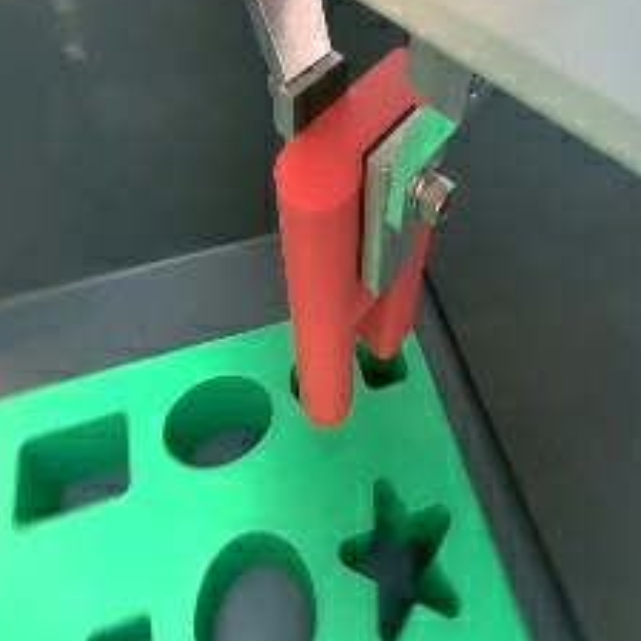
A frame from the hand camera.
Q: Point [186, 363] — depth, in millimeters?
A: Roughly 244 mm from the viewpoint.
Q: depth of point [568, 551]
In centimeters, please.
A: I'd estimate 24.1 cm.
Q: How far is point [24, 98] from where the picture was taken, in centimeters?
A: Point [24, 98] sits about 26.2 cm away.
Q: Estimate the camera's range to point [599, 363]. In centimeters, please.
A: Roughly 24.5 cm.
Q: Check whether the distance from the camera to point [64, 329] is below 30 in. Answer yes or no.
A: yes
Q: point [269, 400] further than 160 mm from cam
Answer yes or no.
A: yes
